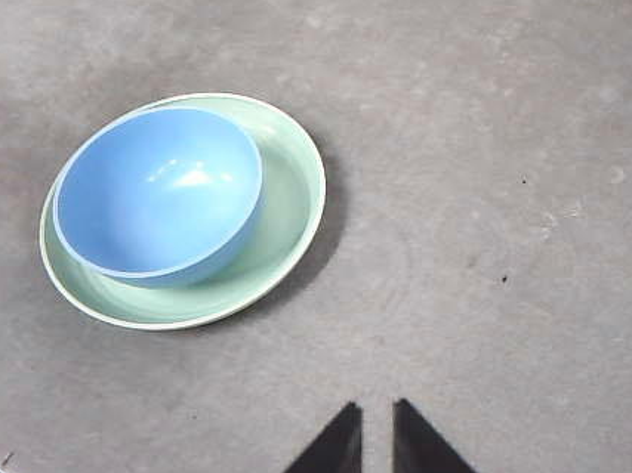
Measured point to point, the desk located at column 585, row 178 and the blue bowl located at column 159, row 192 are 30.5 centimetres apart.
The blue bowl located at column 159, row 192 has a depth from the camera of 49.2 centimetres.
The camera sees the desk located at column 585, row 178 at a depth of 46.4 centimetres.
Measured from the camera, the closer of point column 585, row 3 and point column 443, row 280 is point column 443, row 280.
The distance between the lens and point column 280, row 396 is 41.4 centimetres.
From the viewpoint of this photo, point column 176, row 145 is 48.3 centimetres away.
